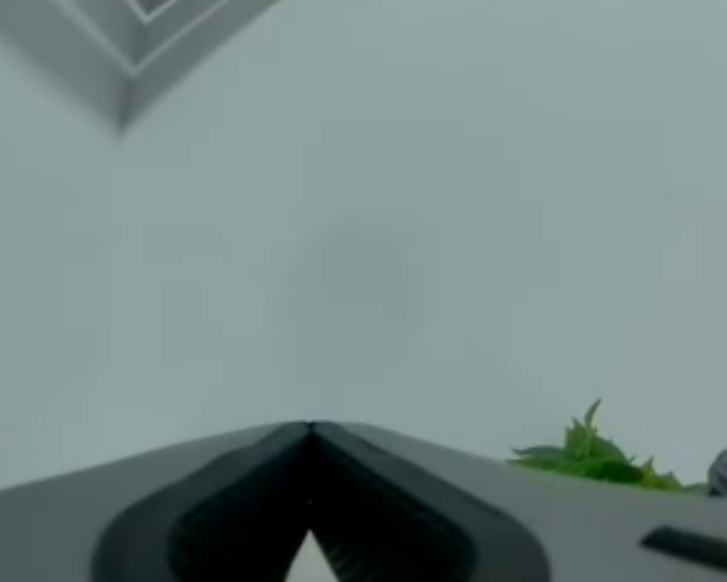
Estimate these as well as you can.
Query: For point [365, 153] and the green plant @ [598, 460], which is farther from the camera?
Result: My answer is point [365, 153].
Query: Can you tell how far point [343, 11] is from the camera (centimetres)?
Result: Somewhere near 61.6 centimetres.
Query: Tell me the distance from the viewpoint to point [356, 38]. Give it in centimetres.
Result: Roughly 60.0 centimetres from the viewpoint.
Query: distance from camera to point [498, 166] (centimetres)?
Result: It's roughly 53.6 centimetres from the lens.
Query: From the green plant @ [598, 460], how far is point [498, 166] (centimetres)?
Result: About 40.4 centimetres, straight-line.
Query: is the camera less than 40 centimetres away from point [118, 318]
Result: No
